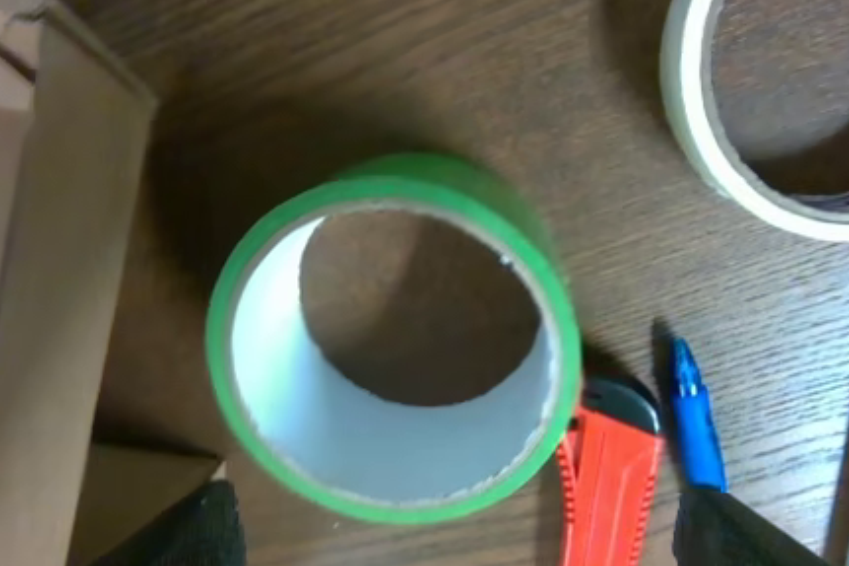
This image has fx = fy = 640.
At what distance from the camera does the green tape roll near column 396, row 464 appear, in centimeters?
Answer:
Close to 17.7 cm.
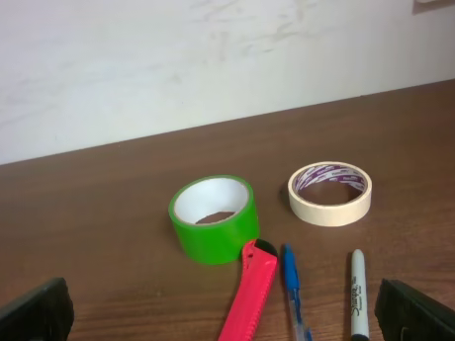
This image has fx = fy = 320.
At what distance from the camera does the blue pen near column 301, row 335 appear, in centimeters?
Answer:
Close to 24.6 cm.
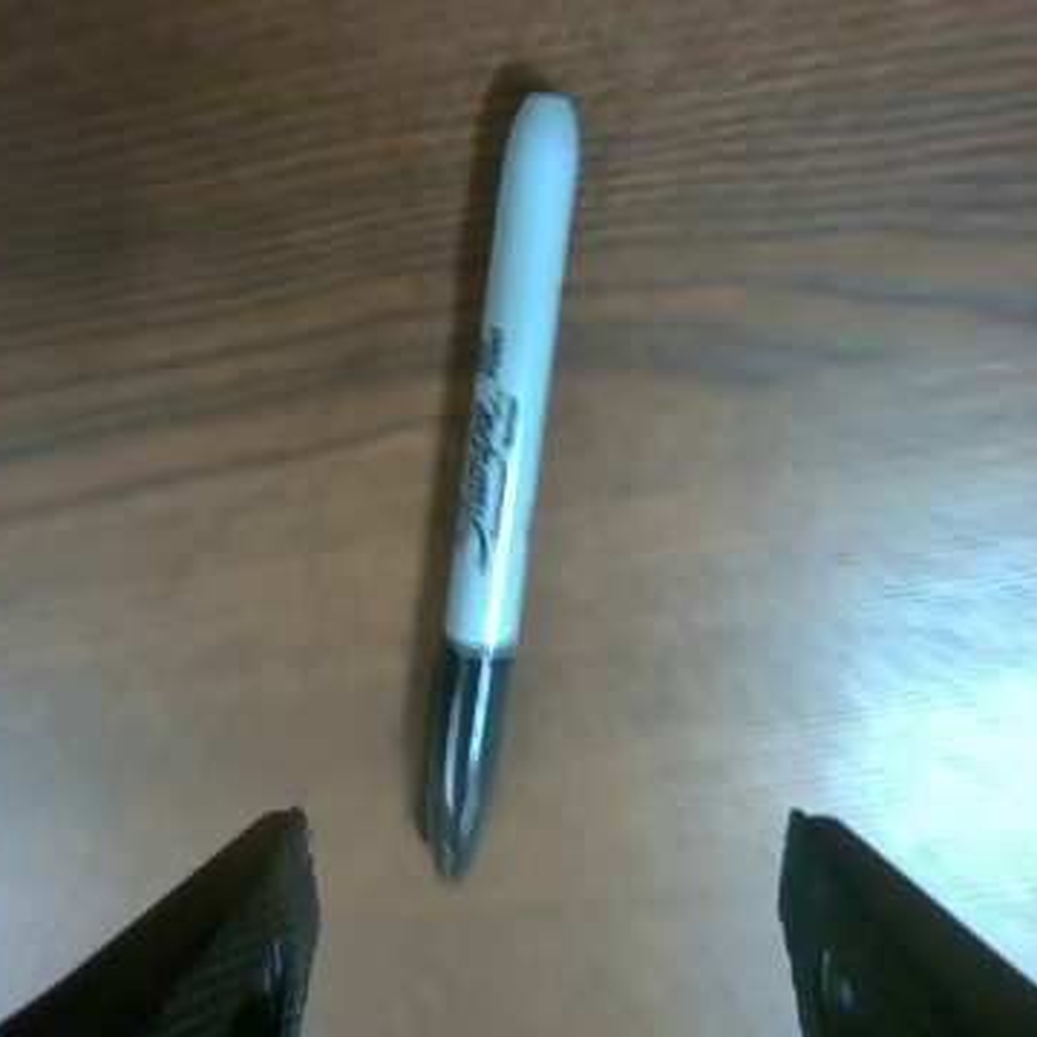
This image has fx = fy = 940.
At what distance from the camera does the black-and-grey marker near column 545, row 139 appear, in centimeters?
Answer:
Close to 13.5 cm.
